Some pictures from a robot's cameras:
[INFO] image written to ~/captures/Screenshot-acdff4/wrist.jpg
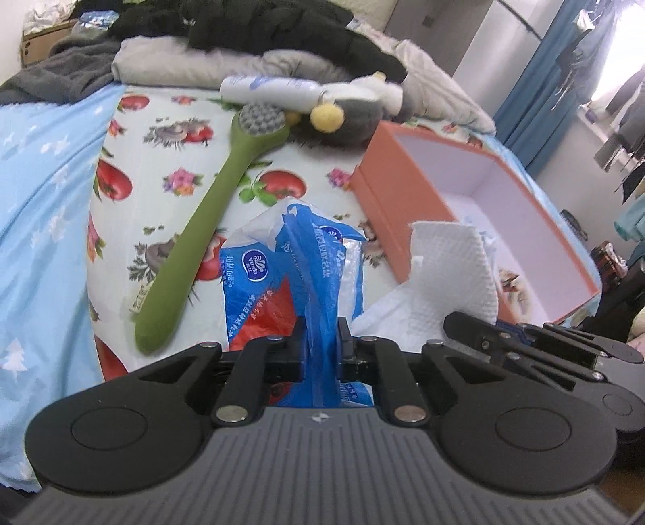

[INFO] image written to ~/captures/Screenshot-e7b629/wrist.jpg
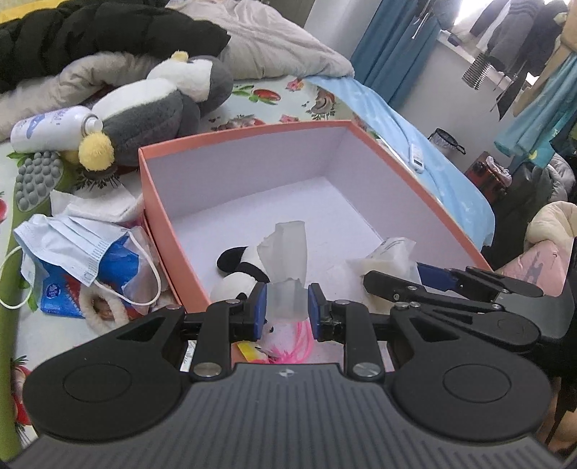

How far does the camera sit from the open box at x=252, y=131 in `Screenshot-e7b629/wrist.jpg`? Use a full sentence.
In camera coordinates, the open box at x=252, y=131 in `Screenshot-e7b629/wrist.jpg` has a depth of 29.1 cm.

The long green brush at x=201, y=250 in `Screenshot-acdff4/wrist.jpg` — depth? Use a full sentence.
The camera sees the long green brush at x=201, y=250 in `Screenshot-acdff4/wrist.jpg` at a depth of 30.1 cm.

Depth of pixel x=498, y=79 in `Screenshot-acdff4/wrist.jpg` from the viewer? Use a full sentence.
Relative to the camera, pixel x=498, y=79 in `Screenshot-acdff4/wrist.jpg` sits at a depth of 182.1 cm.

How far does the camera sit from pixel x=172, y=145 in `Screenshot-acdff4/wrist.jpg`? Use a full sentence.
Pixel x=172, y=145 in `Screenshot-acdff4/wrist.jpg` has a depth from the camera of 41.1 cm.

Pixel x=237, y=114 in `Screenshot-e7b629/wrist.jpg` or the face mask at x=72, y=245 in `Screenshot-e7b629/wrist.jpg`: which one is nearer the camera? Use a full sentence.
Of pixel x=237, y=114 in `Screenshot-e7b629/wrist.jpg` and the face mask at x=72, y=245 in `Screenshot-e7b629/wrist.jpg`, the shallower in depth is the face mask at x=72, y=245 in `Screenshot-e7b629/wrist.jpg`.

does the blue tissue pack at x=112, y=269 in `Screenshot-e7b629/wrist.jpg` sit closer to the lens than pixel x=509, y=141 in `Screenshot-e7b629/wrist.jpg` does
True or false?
True

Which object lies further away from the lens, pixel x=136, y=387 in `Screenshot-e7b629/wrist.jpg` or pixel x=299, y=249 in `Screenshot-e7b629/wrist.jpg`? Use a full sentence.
Of pixel x=136, y=387 in `Screenshot-e7b629/wrist.jpg` and pixel x=299, y=249 in `Screenshot-e7b629/wrist.jpg`, the one with the larger depth is pixel x=299, y=249 in `Screenshot-e7b629/wrist.jpg`.

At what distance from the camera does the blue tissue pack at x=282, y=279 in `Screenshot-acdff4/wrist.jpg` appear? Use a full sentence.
From where the picture was taken, the blue tissue pack at x=282, y=279 in `Screenshot-acdff4/wrist.jpg` is about 15.1 cm away.

